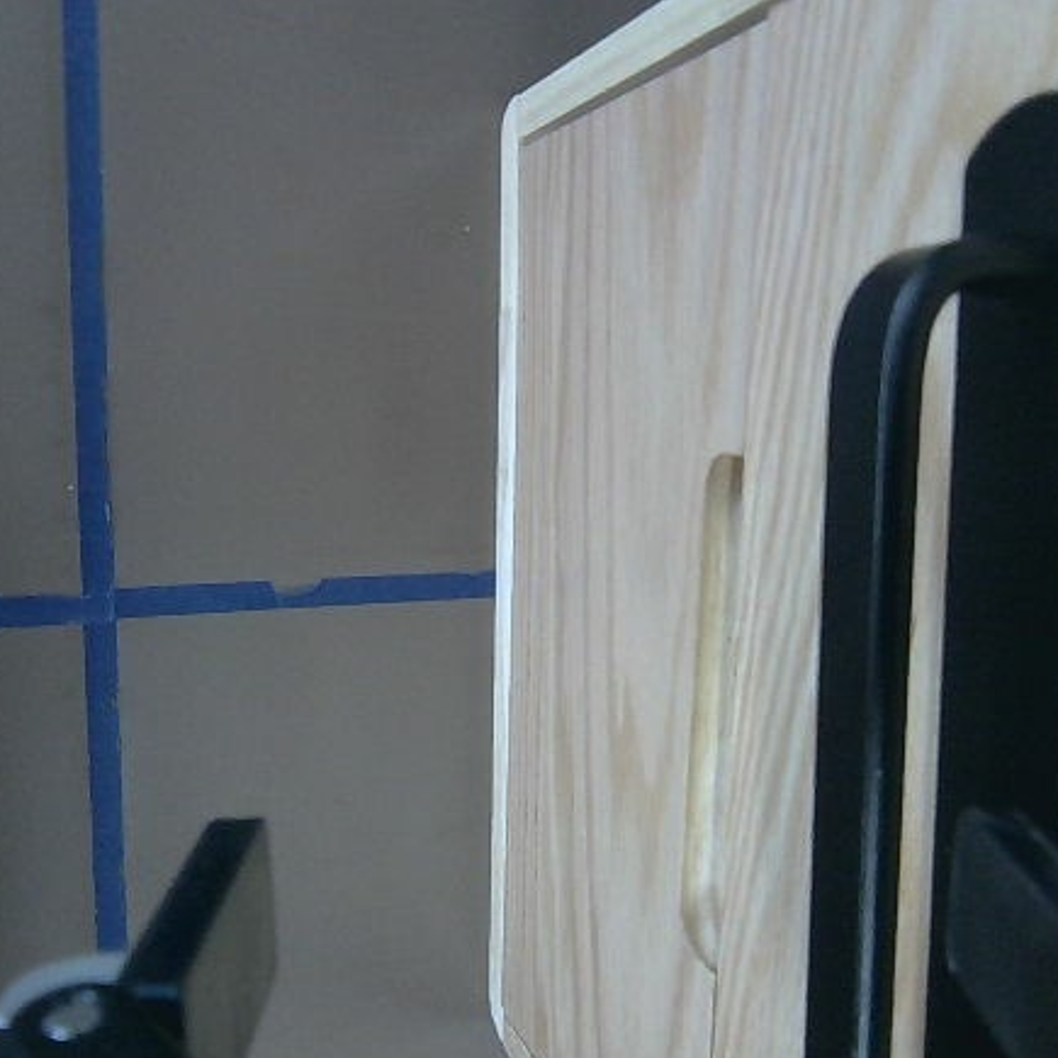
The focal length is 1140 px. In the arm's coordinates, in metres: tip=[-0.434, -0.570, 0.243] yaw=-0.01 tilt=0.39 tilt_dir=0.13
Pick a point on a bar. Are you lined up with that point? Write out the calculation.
Bar: pixel (876, 728)
Where the gripper would land: (306, 594)
Offset right in the picture ≈ 0.033 m
Offset up in the picture ≈ 0.018 m (measured in the arm's xy plane; from this camera angle, the point appears below the landing spot)
Picture right, in the arm's axes = (cos(yaw), sin(yaw)) = (cos(-0.01), sin(-0.01)) = (1.000, -0.010)
Picture up, in the arm's axes = (-sin(yaw), cos(yaw)) = (0.010, 1.000)
Move = offset right * picture right + offset up * picture up = 0.033 * (1.000, -0.010) + 0.018 * (0.010, 1.000) = (0.033, 0.018) m
Goal = tip + move = (-0.434, -0.570) + (0.033, 0.018) = (-0.401, -0.552) m
Distance to move = sqrt(0.033^2 + 0.018^2) = 0.038 m
Lined up (within 0.02 m)? 0.038 >= 0.02, so no
